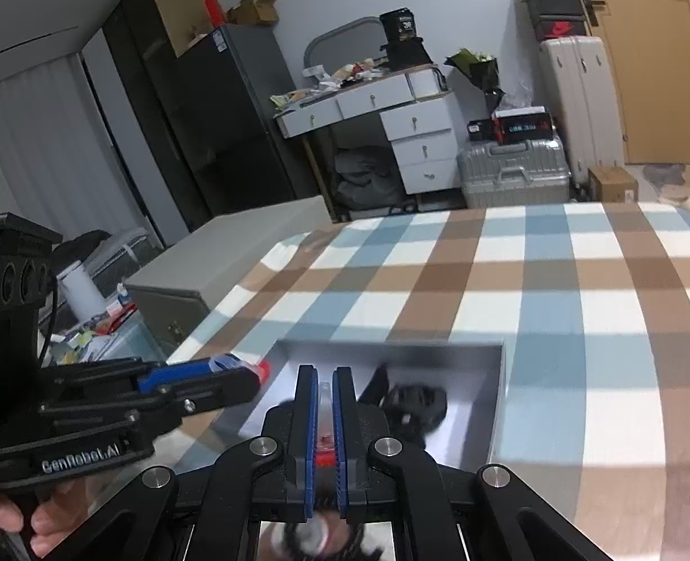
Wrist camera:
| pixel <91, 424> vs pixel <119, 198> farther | pixel <119, 198> |
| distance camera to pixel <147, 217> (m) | 2.93 |
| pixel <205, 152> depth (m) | 2.25 |
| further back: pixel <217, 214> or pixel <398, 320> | pixel <217, 214> |
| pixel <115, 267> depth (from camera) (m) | 1.47 |
